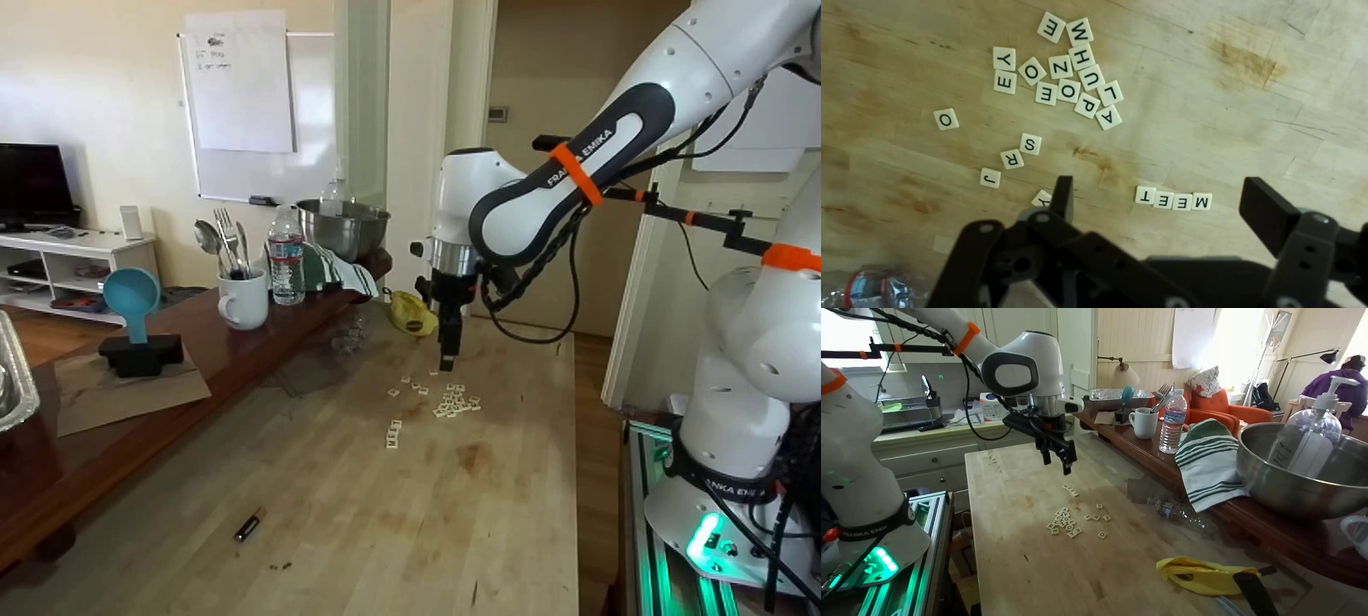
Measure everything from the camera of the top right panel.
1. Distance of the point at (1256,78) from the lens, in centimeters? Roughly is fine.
About 27 cm from the camera.
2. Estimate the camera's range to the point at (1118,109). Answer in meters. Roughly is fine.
Looks like 0.28 m.
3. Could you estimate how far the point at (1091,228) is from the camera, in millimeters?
Estimated at 335 mm.
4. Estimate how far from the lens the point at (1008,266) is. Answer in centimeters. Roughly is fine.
Roughly 11 cm.
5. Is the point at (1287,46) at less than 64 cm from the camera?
Yes
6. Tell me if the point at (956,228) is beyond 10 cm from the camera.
Yes
